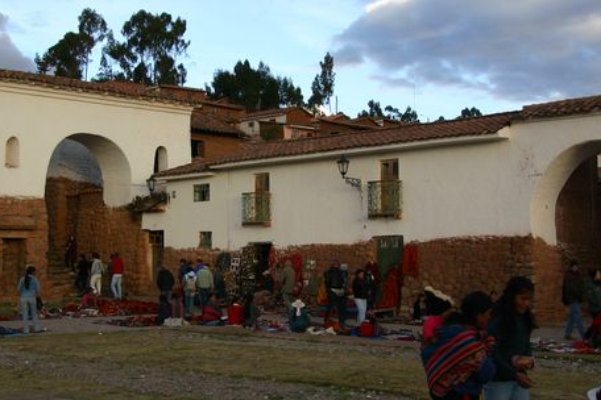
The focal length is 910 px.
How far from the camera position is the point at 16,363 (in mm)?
13309

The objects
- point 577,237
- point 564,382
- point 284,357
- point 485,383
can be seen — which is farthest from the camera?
point 577,237

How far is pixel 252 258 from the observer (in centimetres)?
2753

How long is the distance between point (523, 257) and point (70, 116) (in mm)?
15637

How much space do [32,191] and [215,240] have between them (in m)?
5.93

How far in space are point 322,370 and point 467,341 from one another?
7206mm

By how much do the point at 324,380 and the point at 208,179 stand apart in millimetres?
18193

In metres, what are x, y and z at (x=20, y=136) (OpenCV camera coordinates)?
(-8.71, -1.99, 28.03)

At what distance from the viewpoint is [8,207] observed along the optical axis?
27.6 meters

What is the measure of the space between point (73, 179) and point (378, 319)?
668 inches

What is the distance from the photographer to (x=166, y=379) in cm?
1169

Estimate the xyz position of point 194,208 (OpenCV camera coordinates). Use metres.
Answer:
(-3.45, 0.28, 29.54)

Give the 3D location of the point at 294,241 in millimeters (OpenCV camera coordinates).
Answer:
(-177, 1203, 26472)

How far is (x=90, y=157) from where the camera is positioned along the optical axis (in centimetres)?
3676

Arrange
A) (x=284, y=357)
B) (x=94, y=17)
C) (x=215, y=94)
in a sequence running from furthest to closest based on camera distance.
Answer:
(x=215, y=94), (x=94, y=17), (x=284, y=357)

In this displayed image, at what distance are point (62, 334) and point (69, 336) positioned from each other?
0.31 meters

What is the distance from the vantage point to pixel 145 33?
62002mm

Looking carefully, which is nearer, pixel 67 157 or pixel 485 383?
pixel 485 383

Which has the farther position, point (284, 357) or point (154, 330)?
point (154, 330)

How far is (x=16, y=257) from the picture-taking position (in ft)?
89.2

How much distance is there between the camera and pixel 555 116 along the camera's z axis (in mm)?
20655

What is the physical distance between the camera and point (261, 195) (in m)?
27.3

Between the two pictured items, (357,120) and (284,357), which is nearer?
(284,357)
